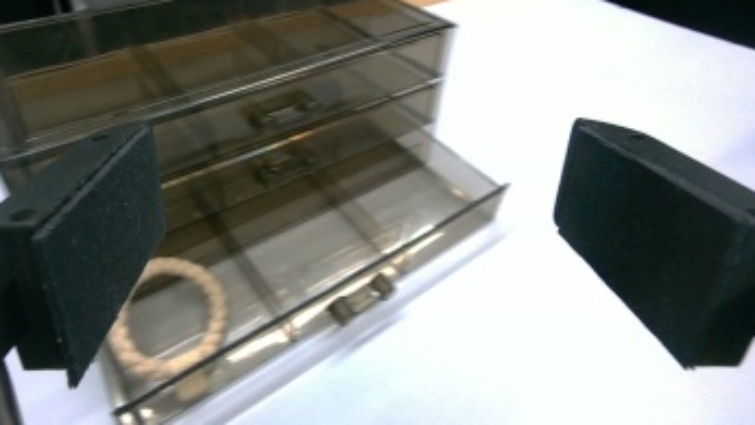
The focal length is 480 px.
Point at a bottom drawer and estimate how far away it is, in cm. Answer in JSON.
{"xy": [310, 219], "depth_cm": 29.3}
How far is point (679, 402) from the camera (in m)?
0.212
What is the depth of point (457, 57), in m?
0.480
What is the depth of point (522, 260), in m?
0.275
